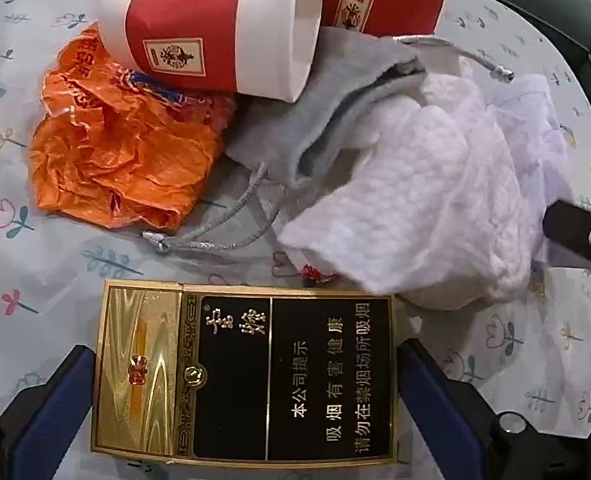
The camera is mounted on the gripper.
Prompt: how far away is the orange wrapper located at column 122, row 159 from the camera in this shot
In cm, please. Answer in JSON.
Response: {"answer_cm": 13.6}

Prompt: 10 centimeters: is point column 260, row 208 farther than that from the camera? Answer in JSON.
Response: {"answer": true}

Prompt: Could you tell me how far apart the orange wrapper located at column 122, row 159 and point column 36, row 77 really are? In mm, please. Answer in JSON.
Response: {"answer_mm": 88}

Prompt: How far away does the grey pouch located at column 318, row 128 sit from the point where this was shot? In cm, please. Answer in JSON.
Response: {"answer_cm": 11.0}

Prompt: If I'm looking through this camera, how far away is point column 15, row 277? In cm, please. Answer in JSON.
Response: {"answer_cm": 11.9}

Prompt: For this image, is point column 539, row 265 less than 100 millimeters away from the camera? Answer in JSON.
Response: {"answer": false}

